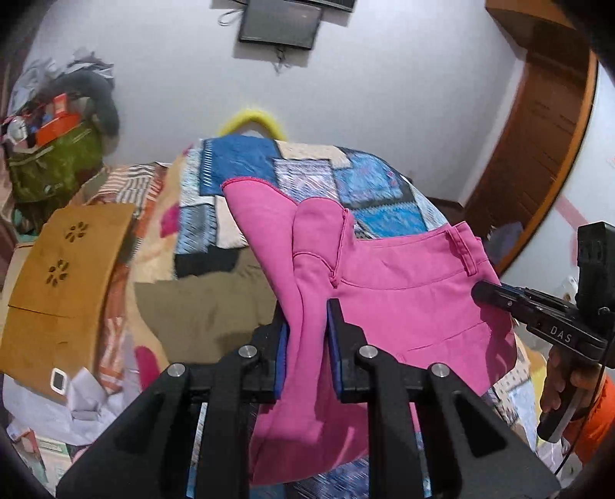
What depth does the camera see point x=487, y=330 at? Approx. 15.7 cm.
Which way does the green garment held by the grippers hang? The garment held up by the grippers is pink, not green.
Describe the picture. Black robotic grippers hold up a pink garment over a bed with a patchwork cover, with cardboard on the left and a person's hand on the right.
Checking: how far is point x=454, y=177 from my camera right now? Approx. 192.1 cm.
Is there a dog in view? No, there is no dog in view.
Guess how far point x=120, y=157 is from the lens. Approx. 107.1 cm.
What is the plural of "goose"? Geese
